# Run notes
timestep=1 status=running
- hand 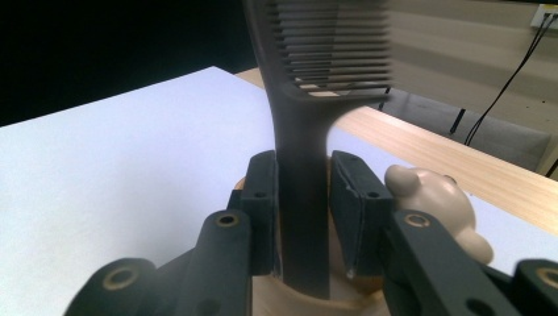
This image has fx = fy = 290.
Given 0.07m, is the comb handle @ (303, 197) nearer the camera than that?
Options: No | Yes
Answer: No
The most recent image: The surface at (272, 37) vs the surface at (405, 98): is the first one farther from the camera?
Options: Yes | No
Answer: No
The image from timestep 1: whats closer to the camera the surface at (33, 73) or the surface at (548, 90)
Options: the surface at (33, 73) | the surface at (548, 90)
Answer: the surface at (33, 73)
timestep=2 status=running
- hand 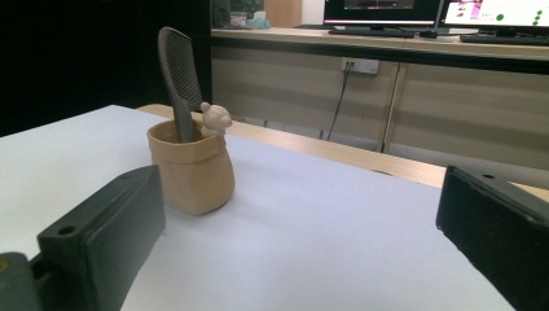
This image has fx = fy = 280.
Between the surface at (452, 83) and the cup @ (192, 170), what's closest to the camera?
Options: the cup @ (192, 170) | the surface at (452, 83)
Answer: the cup @ (192, 170)
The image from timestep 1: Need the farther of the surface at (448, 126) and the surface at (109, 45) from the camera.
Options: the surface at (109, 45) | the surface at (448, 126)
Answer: the surface at (448, 126)
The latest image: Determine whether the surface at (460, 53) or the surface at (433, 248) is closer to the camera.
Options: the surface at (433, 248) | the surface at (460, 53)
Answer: the surface at (433, 248)
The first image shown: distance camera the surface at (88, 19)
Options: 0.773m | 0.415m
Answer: 0.415m
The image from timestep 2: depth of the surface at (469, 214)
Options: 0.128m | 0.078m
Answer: 0.078m
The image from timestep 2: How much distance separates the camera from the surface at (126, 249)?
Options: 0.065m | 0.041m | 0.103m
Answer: 0.065m
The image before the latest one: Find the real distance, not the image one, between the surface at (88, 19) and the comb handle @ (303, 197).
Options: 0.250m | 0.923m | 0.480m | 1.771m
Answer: 0.480m
